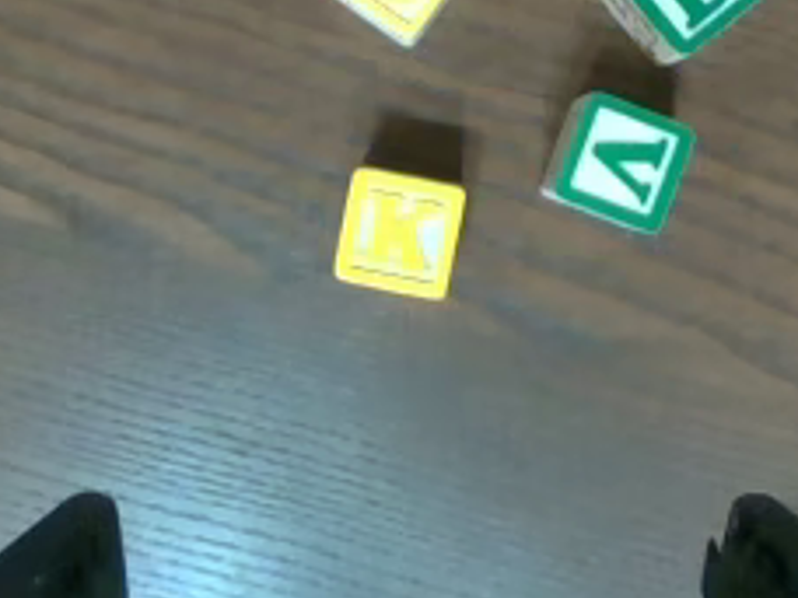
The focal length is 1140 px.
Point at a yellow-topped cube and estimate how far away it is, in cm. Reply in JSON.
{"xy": [407, 211], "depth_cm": 30.0}
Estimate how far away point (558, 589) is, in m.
0.330
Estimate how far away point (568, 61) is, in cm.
33.0
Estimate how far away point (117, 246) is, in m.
0.330
